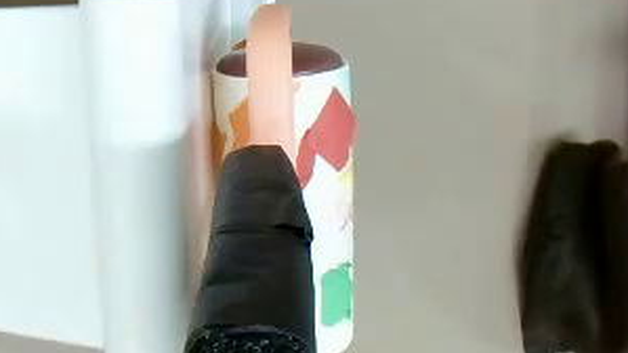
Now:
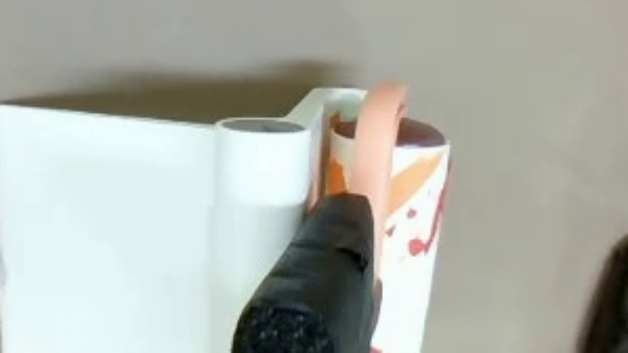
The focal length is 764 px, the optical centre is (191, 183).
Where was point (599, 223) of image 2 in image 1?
[530, 119]
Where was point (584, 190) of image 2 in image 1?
[514, 84]
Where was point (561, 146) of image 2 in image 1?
[484, 38]
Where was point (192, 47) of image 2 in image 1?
out of view
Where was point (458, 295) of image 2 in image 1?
[387, 198]
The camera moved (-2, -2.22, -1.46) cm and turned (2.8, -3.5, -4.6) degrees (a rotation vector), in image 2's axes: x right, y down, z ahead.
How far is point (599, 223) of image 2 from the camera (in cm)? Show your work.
Same point in image 1: (530, 119)
Lens distortion: too large to triangulate
Depth ≈ 38.7 cm
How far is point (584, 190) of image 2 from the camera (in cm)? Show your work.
Same point in image 1: (514, 84)
Lens distortion: too large to triangulate
Depth ≈ 37.6 cm
